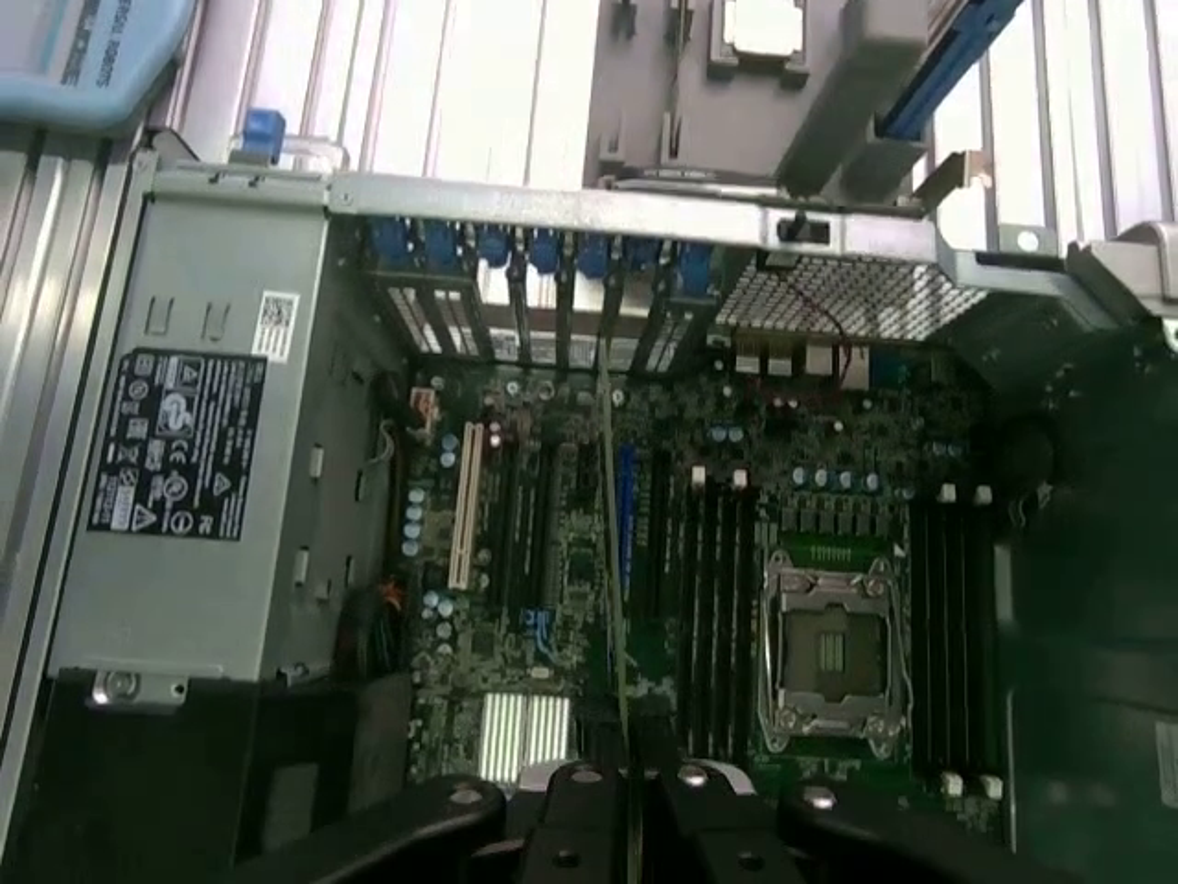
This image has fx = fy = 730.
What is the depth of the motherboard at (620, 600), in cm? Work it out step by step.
Physical size ≈ 28.4 cm
Edge pixels: (407, 608), (942, 588)
Apparent size = √((942 - 407)² + (608 - 588)²) = 535 px
Depth = focal length × physical size / apparent size = 730 × 28.4 / 535 = 38.8 cm
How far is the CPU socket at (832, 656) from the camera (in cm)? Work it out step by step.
Physical size ≈ 8.3 cm
Edge pixels: (830, 735), (835, 572)
Apparent size = √((835 - 830)² + (735 - 572)²) = 163 px
Depth = focal length × physical size / apparent size = 730 × 8.3 / 163 = 37.2 cm
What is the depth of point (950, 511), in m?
0.40
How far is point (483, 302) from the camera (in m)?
0.32
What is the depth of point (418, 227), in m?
0.29
